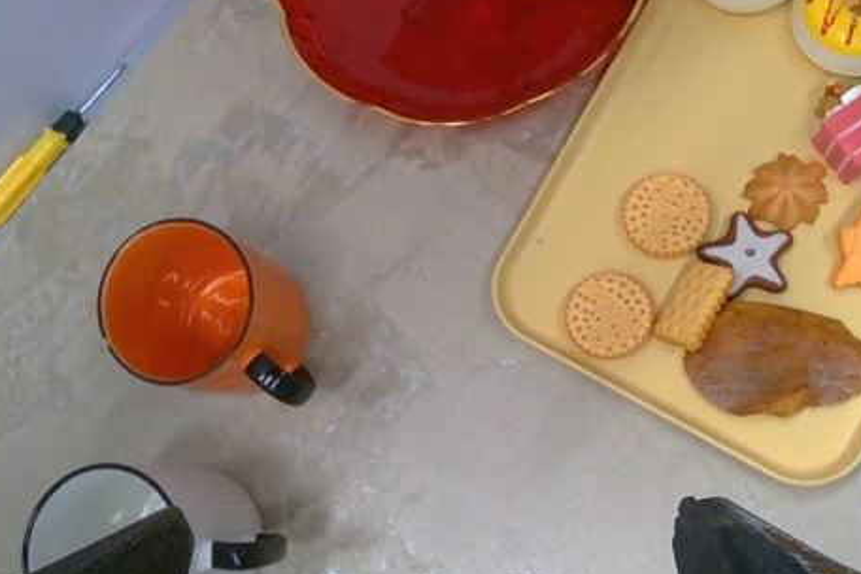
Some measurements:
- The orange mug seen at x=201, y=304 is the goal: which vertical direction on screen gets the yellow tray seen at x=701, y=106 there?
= down
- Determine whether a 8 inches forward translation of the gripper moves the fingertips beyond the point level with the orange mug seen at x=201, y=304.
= No
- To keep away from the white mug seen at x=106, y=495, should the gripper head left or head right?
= right
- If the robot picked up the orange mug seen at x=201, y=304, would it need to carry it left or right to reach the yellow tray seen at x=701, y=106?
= right
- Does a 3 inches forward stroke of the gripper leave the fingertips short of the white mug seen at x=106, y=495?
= Yes
